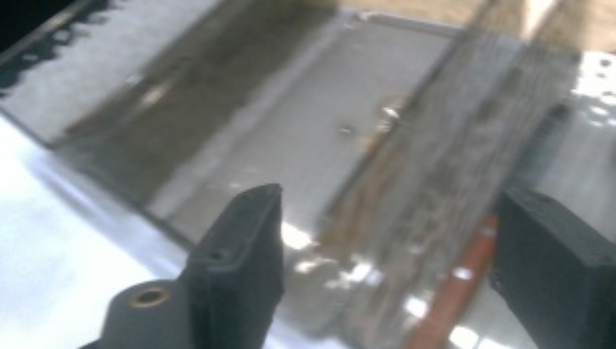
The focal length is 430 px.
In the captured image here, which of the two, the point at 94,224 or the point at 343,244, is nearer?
the point at 343,244

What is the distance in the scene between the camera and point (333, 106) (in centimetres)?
32.7

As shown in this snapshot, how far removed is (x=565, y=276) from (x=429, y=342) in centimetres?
15.1

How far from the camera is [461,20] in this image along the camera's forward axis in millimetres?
330

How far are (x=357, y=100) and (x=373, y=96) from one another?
0.040ft

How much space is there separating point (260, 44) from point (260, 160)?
0.084m

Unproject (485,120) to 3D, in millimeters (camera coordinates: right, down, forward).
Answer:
(82, -25, 193)

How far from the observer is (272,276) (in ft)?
0.297

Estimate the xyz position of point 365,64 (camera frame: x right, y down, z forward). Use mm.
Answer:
(46, -87, 344)

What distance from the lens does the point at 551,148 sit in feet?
0.810

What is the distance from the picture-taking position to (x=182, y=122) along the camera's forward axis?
0.967 feet

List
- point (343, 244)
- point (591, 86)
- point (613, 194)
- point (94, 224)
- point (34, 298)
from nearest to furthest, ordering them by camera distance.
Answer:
point (343, 244), point (613, 194), point (591, 86), point (34, 298), point (94, 224)

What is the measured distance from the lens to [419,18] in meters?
0.357

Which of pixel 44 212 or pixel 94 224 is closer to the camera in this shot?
pixel 94 224

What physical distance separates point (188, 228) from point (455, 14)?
0.254m

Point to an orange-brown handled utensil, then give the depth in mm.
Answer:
(447, 312), 210 mm

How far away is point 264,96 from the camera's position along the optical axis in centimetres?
34.4

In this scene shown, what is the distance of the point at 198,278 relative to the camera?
69 millimetres
